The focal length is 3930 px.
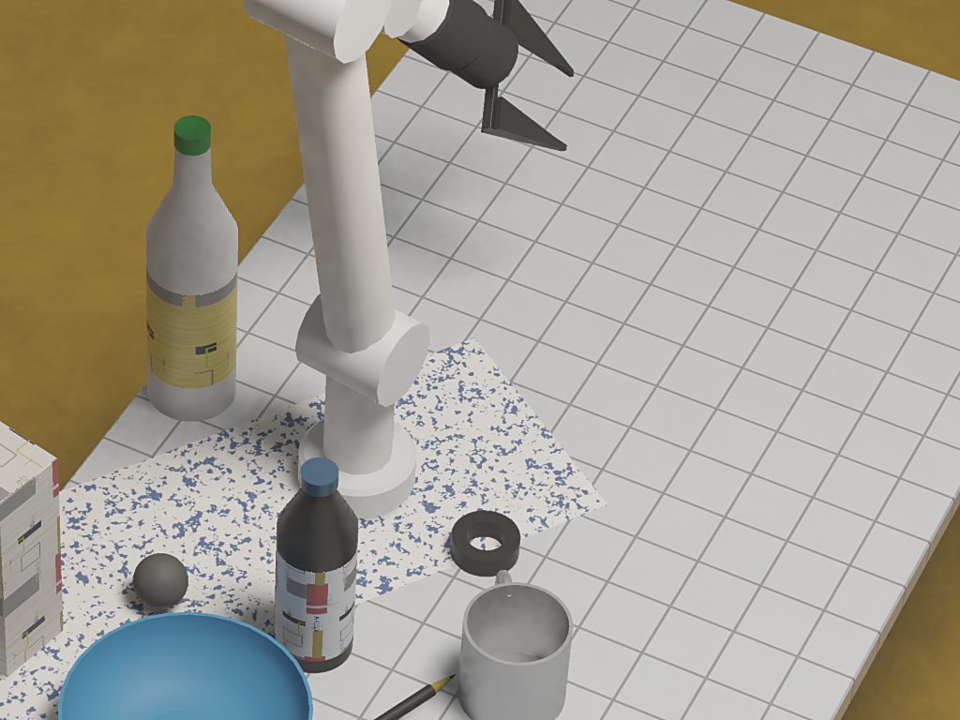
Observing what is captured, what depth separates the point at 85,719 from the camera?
10.108 ft

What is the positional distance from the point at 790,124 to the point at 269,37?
1181mm

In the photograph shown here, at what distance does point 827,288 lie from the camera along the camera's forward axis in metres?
3.505

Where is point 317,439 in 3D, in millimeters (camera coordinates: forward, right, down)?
(3291, -136, 66)

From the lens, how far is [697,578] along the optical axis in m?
3.250

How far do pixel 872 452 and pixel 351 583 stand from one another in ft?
1.702

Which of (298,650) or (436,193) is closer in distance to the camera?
(298,650)

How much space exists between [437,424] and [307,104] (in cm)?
51.7

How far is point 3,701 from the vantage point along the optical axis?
3.117 metres

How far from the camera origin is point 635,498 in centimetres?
331.1

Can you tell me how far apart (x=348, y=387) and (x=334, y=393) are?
2.1cm

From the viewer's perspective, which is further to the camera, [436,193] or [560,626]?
[436,193]

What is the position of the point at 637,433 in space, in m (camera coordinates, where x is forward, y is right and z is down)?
(3.365, 0.134, 0.063)

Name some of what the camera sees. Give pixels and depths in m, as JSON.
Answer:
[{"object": "bottle", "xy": [316, 571], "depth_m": 3.069}]

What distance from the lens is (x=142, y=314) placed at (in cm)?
435.1

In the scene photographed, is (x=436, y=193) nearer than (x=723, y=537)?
No

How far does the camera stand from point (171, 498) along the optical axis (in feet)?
10.767

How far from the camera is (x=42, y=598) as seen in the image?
3.118 m
